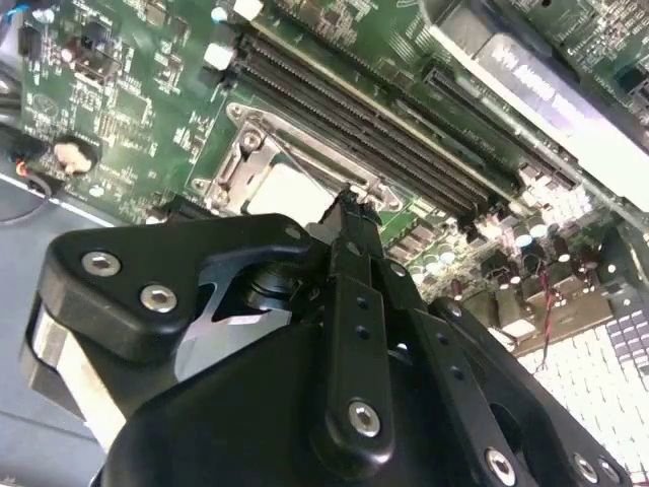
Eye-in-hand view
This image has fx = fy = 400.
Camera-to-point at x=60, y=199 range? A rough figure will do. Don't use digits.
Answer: twenty-five centimetres
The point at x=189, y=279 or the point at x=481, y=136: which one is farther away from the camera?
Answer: the point at x=481, y=136
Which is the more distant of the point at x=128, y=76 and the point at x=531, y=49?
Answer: the point at x=128, y=76
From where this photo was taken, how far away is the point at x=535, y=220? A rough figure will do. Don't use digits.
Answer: twenty-one centimetres
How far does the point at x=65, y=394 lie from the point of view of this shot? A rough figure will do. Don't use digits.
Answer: eight centimetres
